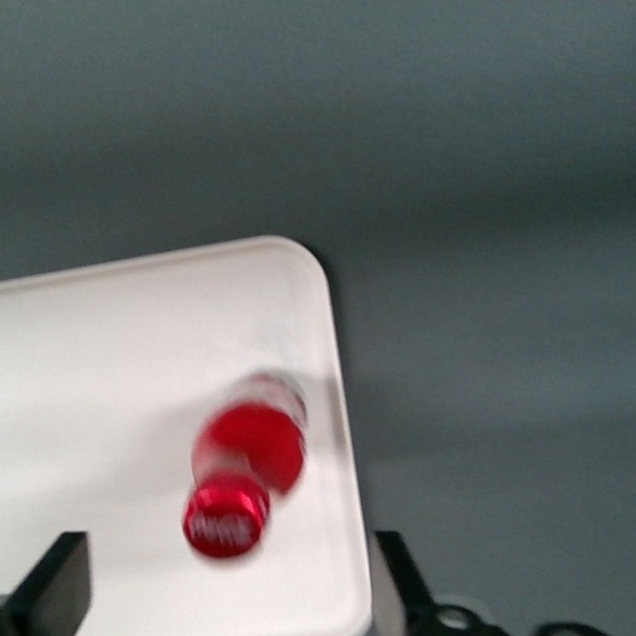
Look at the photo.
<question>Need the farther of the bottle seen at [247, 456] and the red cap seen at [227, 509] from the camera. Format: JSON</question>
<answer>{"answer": "bottle"}</answer>
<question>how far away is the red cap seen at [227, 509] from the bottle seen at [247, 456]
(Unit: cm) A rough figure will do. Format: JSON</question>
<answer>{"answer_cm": 4}</answer>
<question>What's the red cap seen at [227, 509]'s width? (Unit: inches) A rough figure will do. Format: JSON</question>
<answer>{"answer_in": 1}</answer>
